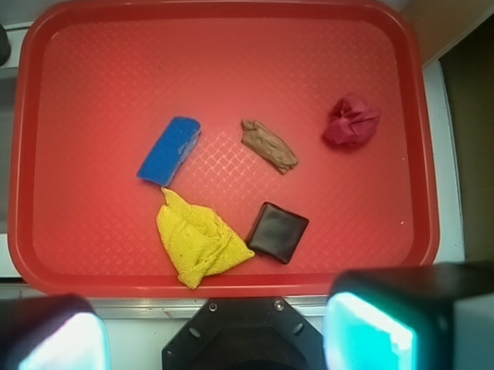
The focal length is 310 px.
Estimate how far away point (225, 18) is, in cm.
33.3
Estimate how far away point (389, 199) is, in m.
0.32
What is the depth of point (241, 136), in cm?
32.0
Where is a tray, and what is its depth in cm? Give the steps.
Position in the image: (215, 37)
Edges: (13, 148), (430, 143)
Apparent size = sqrt((430 - 13)**2 + (148 - 143)**2) = 417 px
Real size ~ 43.2 cm
Depth = focal length * real size / apparent size = 310 * 43.2 / 417 = 32.1 cm
